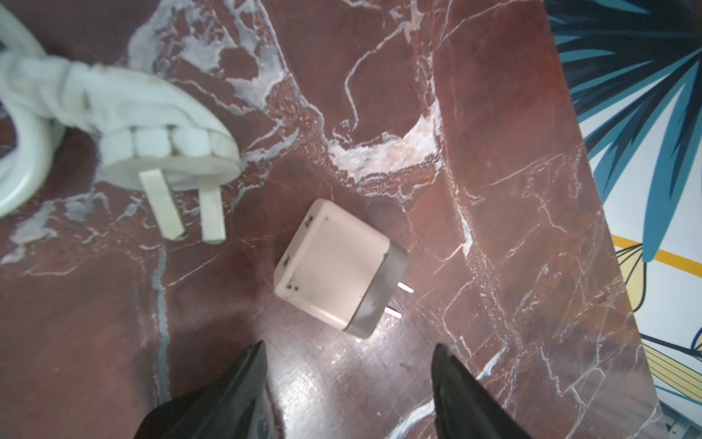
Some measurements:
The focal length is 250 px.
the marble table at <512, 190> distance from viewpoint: 6.2 in
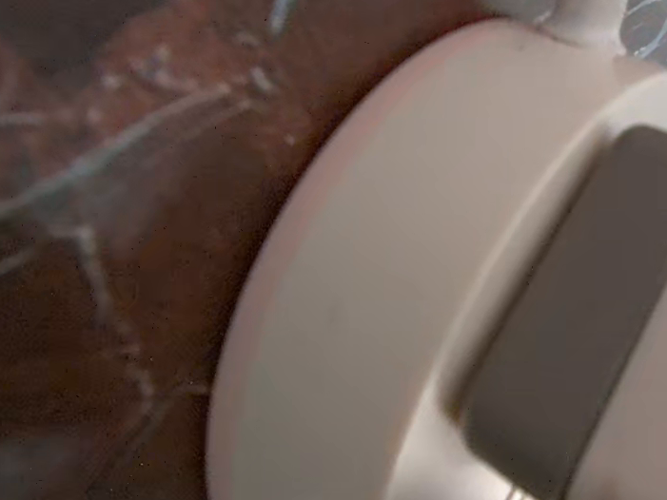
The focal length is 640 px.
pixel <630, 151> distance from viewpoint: 2.6 in
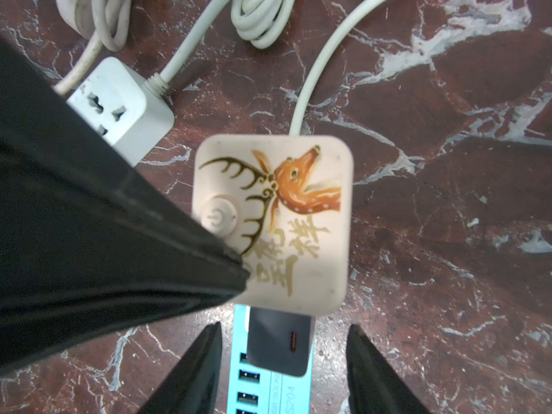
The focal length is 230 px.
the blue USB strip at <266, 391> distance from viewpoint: 5.5 in
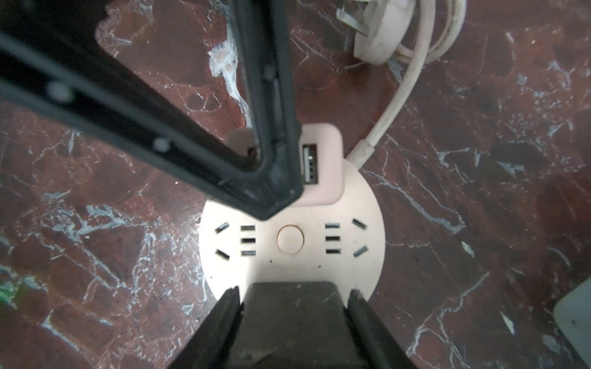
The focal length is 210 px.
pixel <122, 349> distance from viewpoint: 5.6 in
